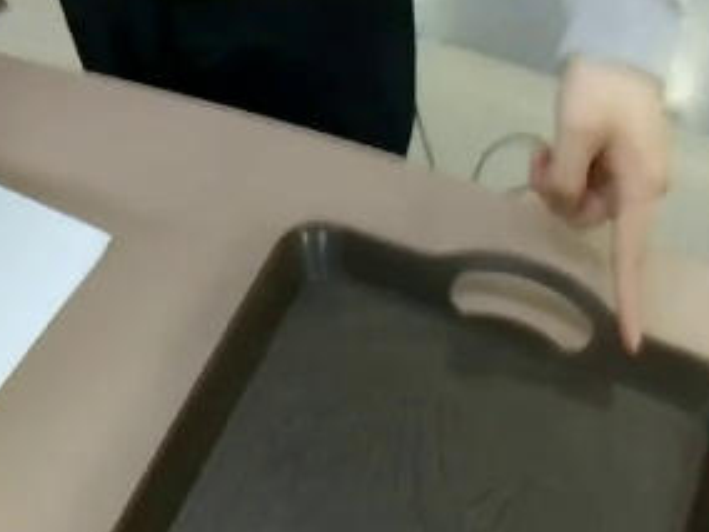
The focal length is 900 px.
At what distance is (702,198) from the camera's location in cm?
177.5

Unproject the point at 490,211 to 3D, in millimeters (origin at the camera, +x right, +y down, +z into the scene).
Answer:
(87, -36, 572)

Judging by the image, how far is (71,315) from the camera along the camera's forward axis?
0.53 m

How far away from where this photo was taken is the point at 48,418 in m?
0.49

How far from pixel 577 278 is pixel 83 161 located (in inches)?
13.19

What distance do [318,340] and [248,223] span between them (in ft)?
0.33

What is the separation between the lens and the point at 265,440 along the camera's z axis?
477 millimetres

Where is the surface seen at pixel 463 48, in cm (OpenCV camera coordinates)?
(25.2, -49.4, 200.8)

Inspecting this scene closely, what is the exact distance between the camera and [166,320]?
0.53 m

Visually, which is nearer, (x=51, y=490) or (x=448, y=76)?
(x=51, y=490)

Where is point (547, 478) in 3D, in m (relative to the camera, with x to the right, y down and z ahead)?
(0.105, 0.110, 0.466)

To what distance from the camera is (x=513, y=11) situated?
6.855 ft

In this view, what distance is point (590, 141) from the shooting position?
0.47 metres

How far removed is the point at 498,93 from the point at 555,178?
1.49 meters

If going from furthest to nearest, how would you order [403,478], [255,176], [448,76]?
[448,76] > [255,176] > [403,478]

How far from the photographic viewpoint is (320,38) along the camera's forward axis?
2.483ft

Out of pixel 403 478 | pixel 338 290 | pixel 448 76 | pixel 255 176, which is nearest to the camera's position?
pixel 403 478

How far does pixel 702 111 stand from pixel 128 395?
174.2cm

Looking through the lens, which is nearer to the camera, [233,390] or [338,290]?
[233,390]

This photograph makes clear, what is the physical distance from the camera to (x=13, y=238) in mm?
564

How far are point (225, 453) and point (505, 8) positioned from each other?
1823mm

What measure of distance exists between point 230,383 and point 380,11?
41.2 cm

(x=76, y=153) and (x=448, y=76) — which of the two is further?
(x=448, y=76)
